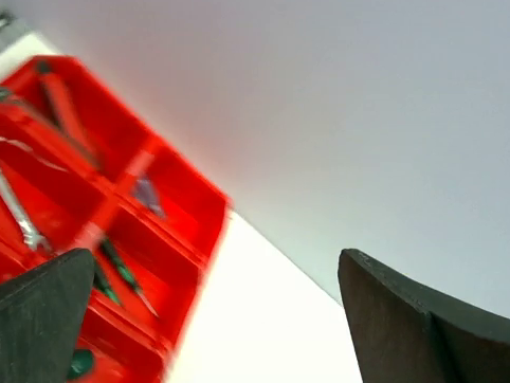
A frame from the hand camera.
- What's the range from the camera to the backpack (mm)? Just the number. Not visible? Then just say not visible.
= not visible
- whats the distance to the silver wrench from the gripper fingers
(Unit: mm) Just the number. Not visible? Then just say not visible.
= 421
